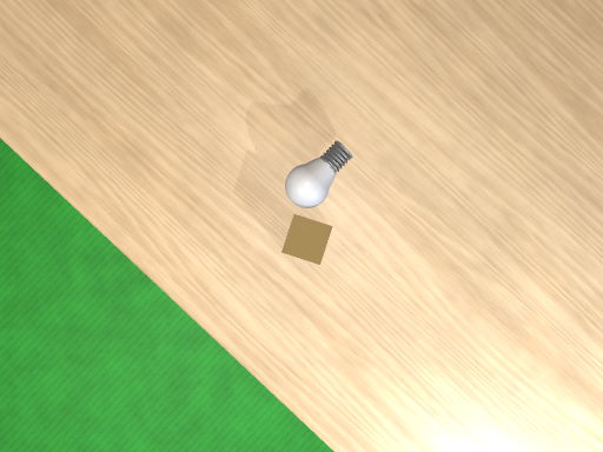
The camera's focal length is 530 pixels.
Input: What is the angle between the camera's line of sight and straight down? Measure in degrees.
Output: 1
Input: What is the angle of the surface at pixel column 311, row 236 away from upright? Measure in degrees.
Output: 90
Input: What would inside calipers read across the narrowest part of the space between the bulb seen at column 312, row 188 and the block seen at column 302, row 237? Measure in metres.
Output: 0.01
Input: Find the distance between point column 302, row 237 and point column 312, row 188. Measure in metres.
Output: 0.05
